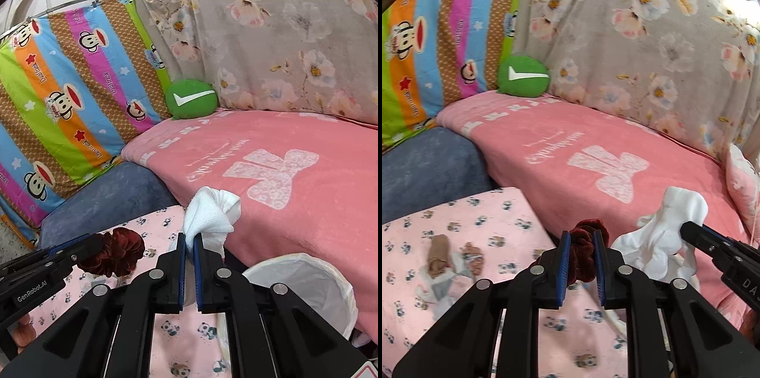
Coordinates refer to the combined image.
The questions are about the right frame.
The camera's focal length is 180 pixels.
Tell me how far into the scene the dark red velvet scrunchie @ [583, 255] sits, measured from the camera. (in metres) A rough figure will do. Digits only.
0.13
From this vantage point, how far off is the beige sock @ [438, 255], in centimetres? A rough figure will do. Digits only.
26
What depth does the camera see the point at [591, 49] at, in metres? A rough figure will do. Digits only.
0.76
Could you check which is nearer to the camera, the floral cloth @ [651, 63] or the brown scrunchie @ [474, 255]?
brown scrunchie
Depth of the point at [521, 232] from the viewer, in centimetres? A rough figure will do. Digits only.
38
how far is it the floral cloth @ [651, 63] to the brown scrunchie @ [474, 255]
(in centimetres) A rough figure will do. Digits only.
101
